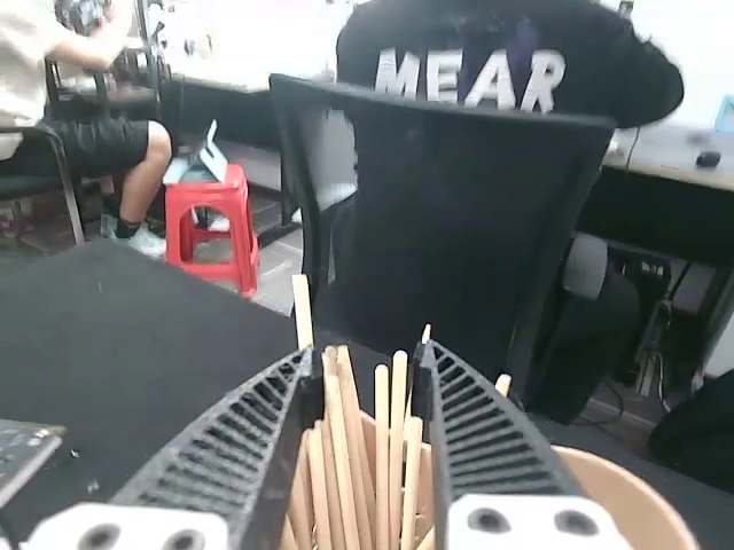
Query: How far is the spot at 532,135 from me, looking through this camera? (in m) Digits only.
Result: 0.562
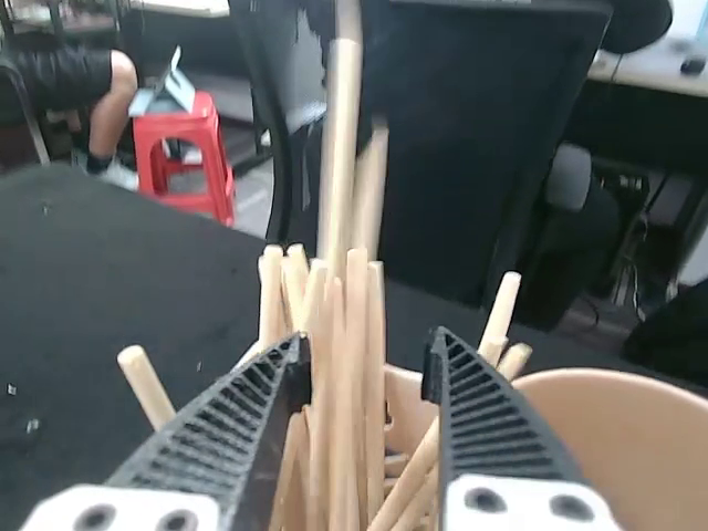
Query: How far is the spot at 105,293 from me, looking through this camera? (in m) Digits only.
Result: 0.373
